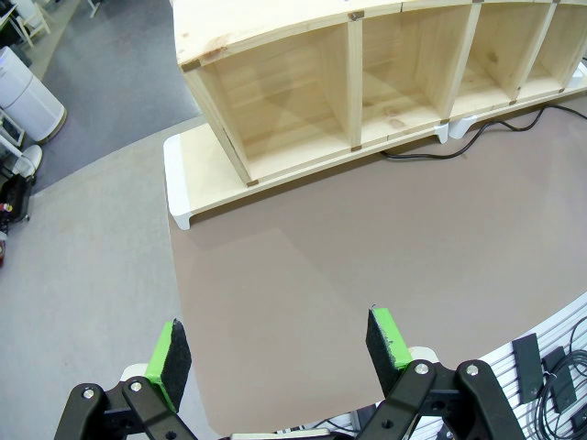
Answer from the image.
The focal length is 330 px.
- Roughly how far is point 29,311 from point 183,15 in the actual scene? (in m)
- Roughly 2.1 m.
- Depth to point 127,106, please. (in m)
- Its depth is about 2.0 m.
- How much depth separates point 183,15 from point 29,311? (in m)
- Around 1.2 m, I think.
- camera-to-point 42,40 minus camera-to-point 234,177? (in m)
- Something like 2.5 m.
- How much distance separates the camera from point 92,155? (in m)
- Somewhere near 1.9 m.
- Determine whether point 319,128 is located at a distance greater than 0.45 m from the camera.
- Yes.
- I'd like to know the distance between point 234,177 and point 319,128. (in m)
- It comes to 0.2 m.
